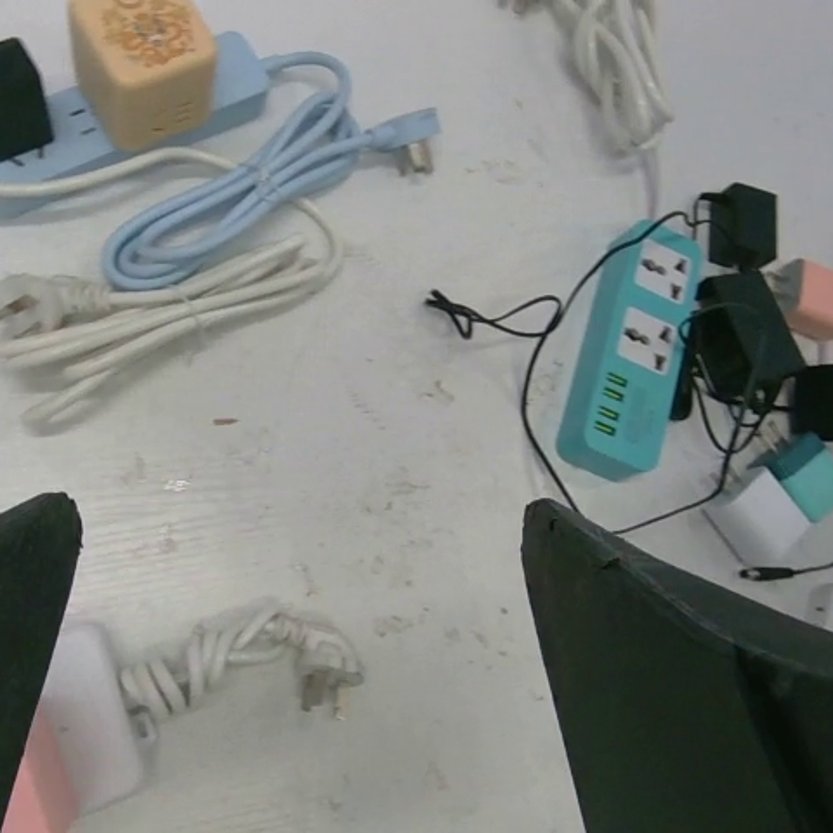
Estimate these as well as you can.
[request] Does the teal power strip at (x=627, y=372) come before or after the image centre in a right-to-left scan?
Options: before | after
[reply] before
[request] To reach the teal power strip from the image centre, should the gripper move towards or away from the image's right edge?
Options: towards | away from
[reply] towards
